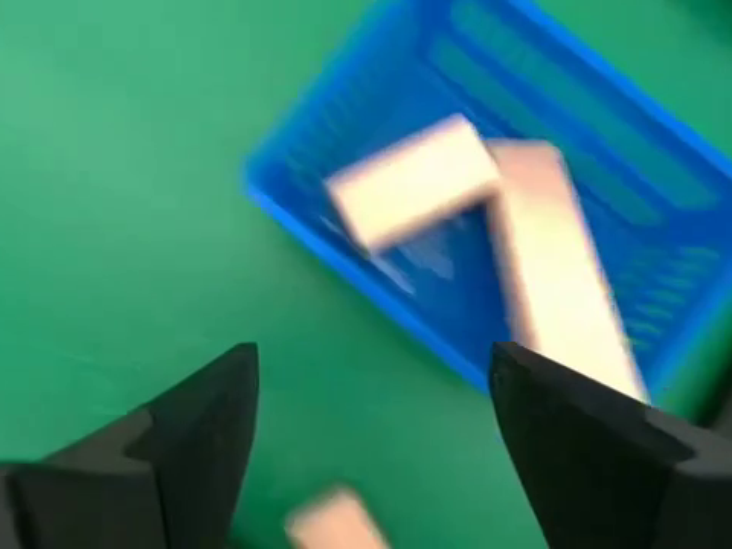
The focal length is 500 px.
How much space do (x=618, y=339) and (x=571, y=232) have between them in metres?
0.041

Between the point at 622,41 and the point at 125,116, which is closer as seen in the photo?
the point at 125,116

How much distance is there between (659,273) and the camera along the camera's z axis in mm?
197

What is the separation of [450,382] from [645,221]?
0.102 metres

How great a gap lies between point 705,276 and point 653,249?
3.3 centimetres

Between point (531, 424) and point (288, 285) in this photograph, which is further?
point (288, 285)

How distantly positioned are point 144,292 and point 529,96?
0.175 m

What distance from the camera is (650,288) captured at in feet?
0.643

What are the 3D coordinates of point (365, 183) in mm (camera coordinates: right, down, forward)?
(-1, -33, 179)

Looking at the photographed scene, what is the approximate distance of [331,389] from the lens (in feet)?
0.683

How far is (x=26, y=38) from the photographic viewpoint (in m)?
0.204

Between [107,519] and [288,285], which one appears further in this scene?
[288,285]

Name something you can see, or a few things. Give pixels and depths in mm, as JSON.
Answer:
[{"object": "blue tray", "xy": [626, 217], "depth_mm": 213}]

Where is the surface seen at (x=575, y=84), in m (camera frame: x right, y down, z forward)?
(0.073, -0.066, 0.177)

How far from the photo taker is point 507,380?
0.324 ft

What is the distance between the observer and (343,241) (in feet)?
0.678

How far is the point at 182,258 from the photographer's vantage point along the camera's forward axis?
20.5 centimetres

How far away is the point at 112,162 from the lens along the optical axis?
0.672 ft
